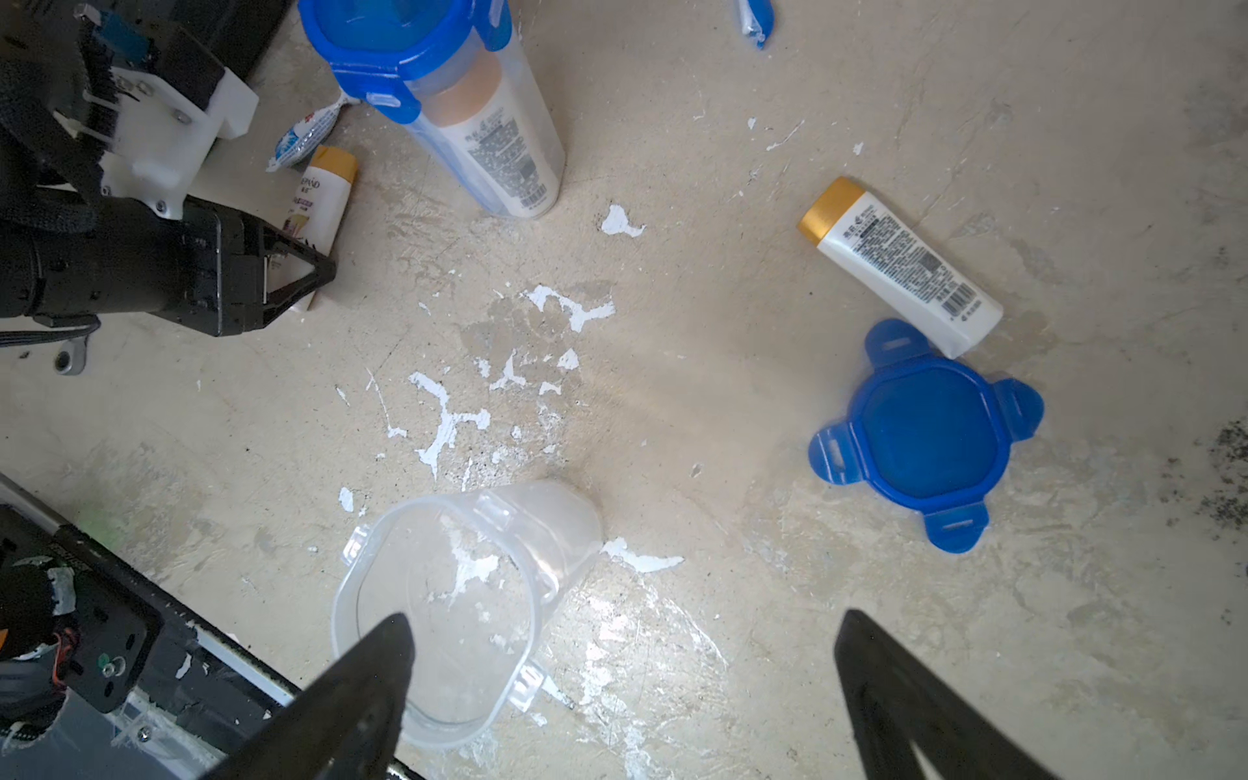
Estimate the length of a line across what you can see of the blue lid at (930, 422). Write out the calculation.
True size ≈ 8.6 cm
Edge pixels: (890, 499), (961, 364)
Size in the image = √((961 - 890)² + (499 - 364)²) = 153 px
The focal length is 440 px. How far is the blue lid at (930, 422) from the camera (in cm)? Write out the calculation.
Distance from the camera = focal length · true size / size in the image = 440 · 8.6 / 153 = 24.7 cm
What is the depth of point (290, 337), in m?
0.346
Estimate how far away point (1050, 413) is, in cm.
25.6
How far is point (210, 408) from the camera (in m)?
0.351
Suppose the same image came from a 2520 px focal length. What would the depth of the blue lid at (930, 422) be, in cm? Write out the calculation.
Distance from the camera = focal length · true size / size in the image = 2520 · 8.6 / 153 = 141.6 cm
